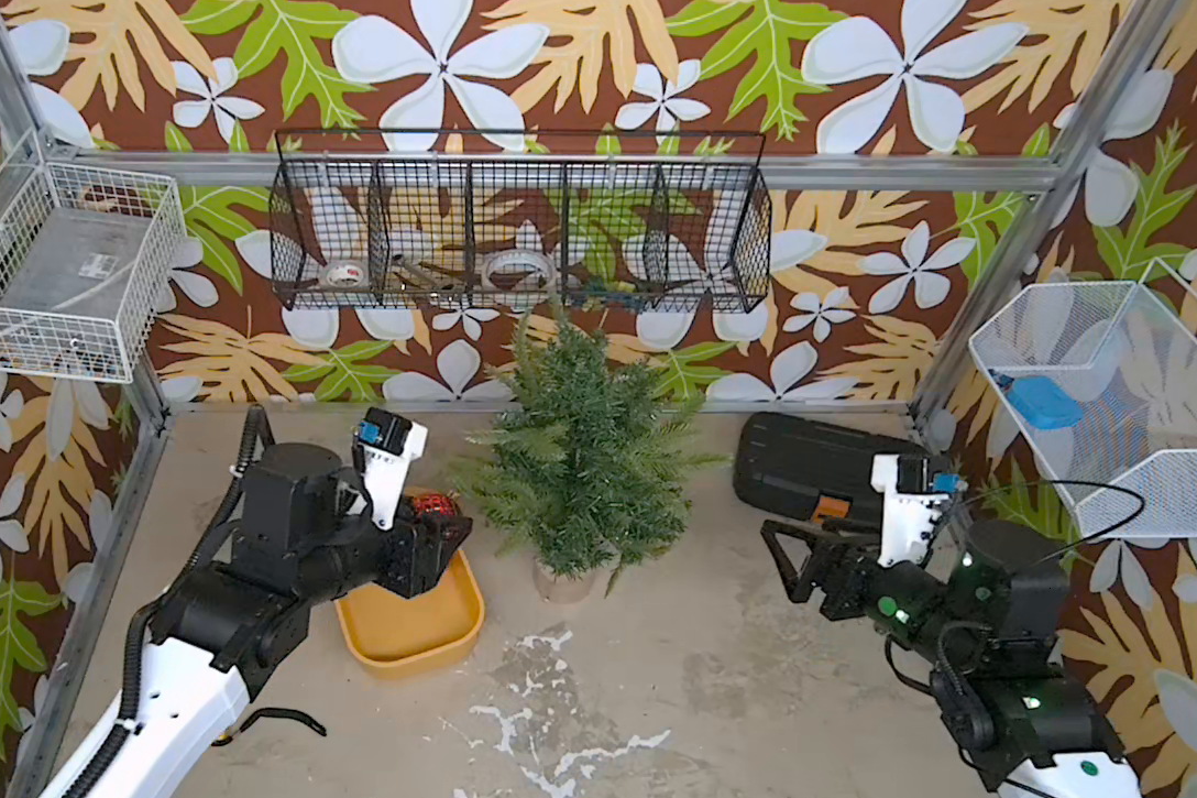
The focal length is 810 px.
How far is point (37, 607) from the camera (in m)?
0.98
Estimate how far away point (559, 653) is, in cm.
97.2
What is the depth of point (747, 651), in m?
0.98
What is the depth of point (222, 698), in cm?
49.4
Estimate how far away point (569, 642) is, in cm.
98.3
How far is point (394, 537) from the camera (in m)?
0.65
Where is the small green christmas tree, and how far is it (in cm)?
(571, 421), 78.0 cm
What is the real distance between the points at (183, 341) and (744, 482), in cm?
81.4
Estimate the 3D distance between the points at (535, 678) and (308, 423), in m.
0.55
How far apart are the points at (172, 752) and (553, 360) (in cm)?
45.3
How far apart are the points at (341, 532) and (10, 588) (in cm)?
52.5
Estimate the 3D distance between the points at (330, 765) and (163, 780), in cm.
44.6
